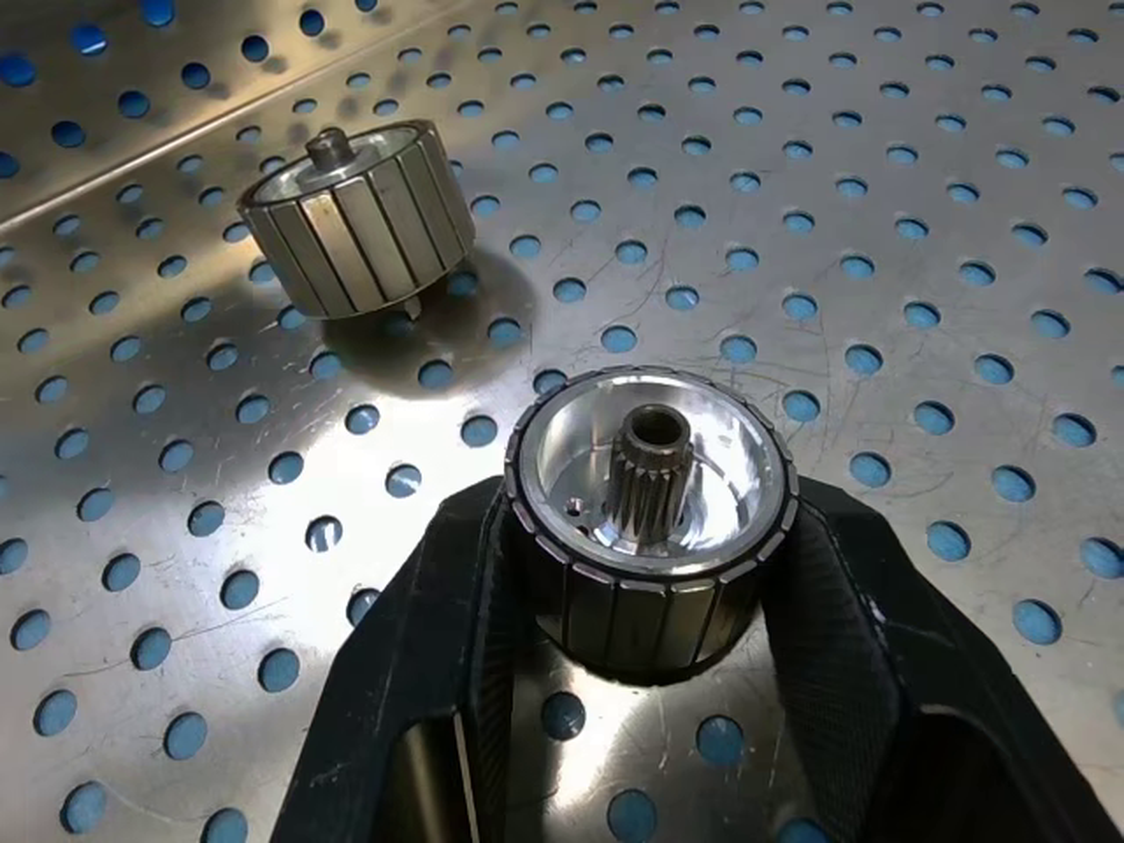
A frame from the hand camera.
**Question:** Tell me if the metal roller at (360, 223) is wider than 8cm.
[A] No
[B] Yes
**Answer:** [A] No

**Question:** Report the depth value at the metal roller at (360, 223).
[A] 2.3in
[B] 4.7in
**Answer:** [B] 4.7in

